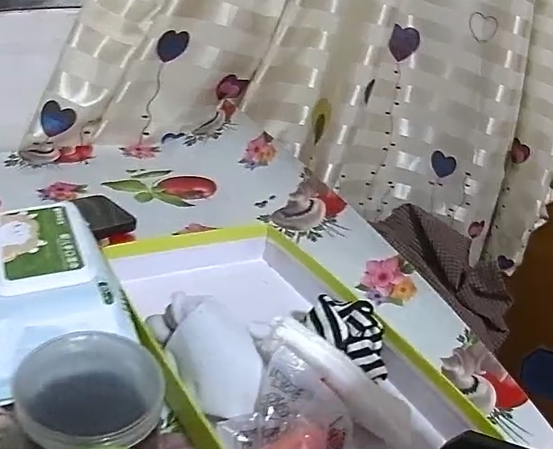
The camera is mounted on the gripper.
**Question:** How far is the striped sock from where the picture was taken? Report lengths in cm. Format: JSON
**Answer:** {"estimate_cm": 32.5}

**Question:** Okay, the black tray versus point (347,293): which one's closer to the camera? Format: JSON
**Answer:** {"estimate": null}

**Question:** Give me the range from the camera to the curtain @ (336,2). Report lengths in cm. Format: JSON
**Answer:** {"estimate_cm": 67.6}

